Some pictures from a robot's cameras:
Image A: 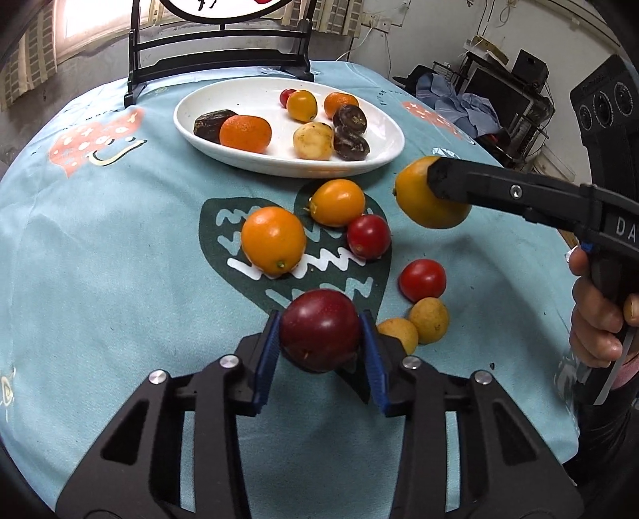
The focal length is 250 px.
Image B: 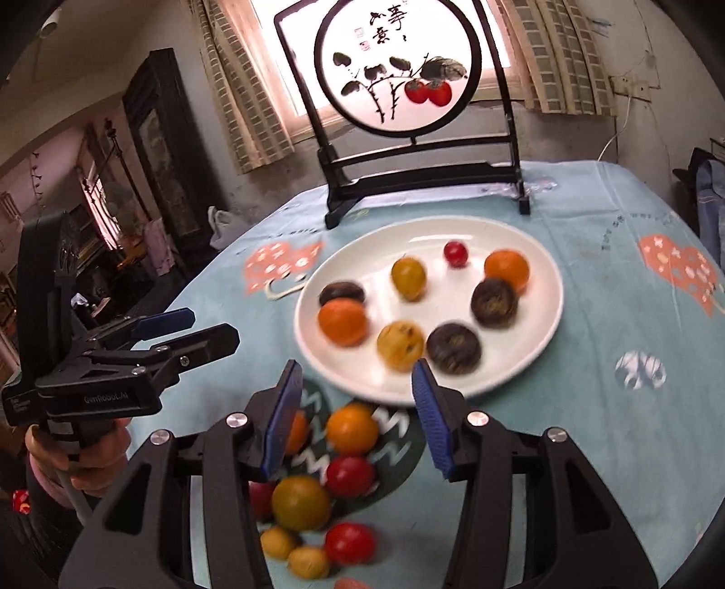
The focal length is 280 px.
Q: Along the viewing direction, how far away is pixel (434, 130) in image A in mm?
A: 353 mm
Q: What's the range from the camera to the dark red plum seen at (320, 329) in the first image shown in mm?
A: 99 mm
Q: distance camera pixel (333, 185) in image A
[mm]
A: 163 mm
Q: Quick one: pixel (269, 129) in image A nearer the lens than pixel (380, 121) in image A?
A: Yes
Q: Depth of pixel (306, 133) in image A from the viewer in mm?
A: 190 mm
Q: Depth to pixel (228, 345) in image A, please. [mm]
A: 115 mm
